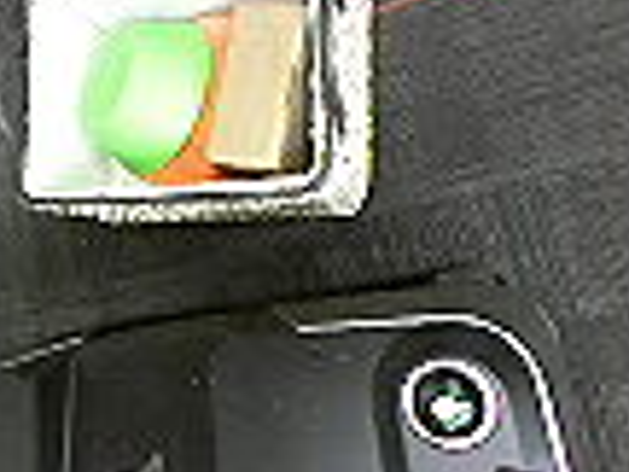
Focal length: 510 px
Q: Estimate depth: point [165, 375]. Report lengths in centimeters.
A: Point [165, 375] sits about 44.3 centimeters away.
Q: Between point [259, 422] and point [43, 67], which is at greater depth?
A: Point [43, 67].
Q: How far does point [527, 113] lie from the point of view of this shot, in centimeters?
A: 59.1 centimeters from the camera.
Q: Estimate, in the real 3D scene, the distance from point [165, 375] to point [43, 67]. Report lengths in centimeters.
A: It's about 41.9 centimeters.
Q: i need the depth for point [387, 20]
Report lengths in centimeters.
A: Estimated at 64.1 centimeters.
